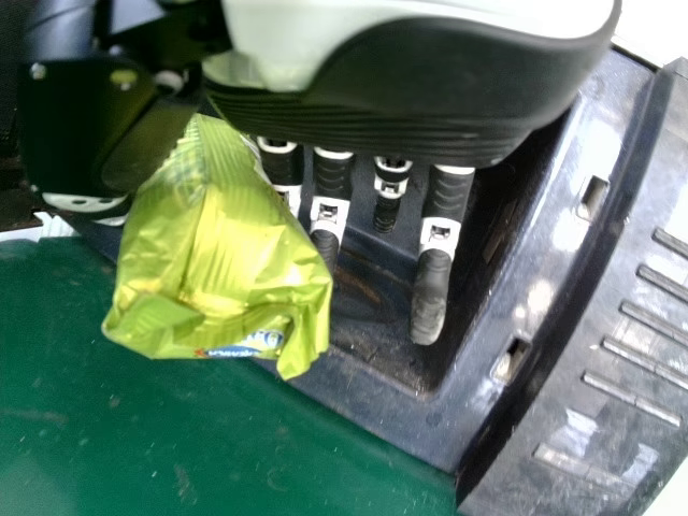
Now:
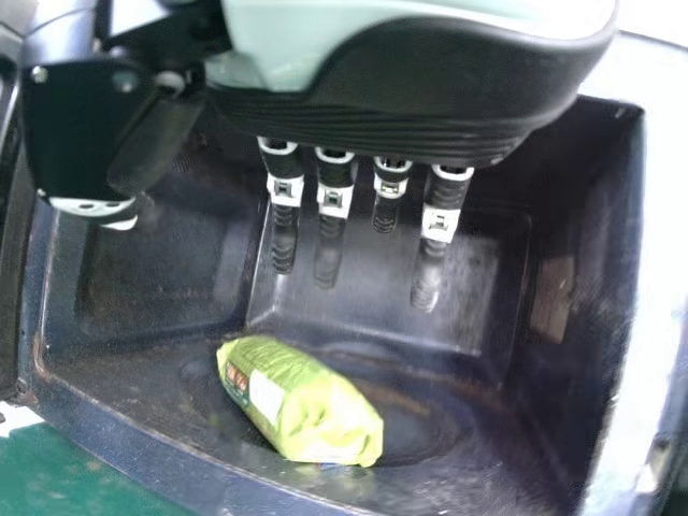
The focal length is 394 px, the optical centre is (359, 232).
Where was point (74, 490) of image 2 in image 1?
[90, 282]
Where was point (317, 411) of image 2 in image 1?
[286, 251]
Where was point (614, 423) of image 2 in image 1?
[486, 311]
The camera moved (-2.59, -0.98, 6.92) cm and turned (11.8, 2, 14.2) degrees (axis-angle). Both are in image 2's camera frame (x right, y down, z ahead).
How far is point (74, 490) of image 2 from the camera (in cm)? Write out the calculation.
Same point in image 1: (90, 282)
Lens distortion: too large to triangulate
Depth ≈ 14.3 cm
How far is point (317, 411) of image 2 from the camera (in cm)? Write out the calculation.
Same point in image 1: (286, 251)
Lens distortion: too large to triangulate
Depth ≈ 17.9 cm
